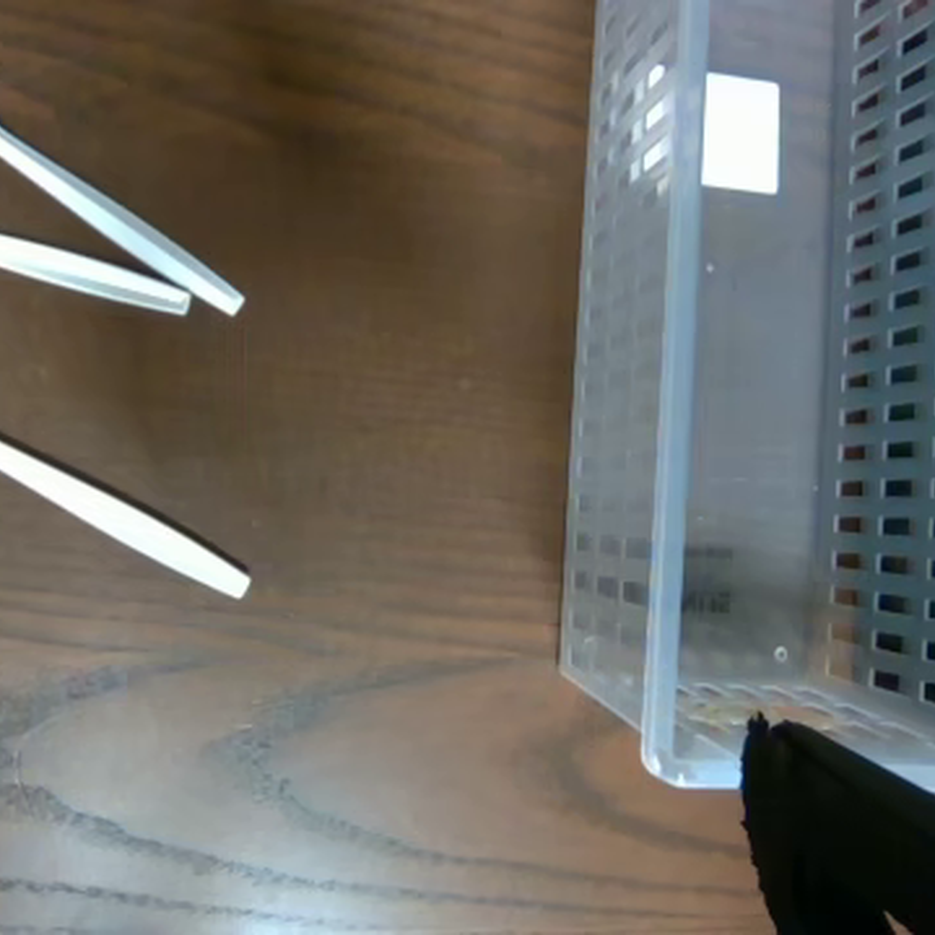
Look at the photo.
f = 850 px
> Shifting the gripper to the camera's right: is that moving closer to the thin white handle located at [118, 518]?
No.
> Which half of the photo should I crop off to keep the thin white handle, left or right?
Right.
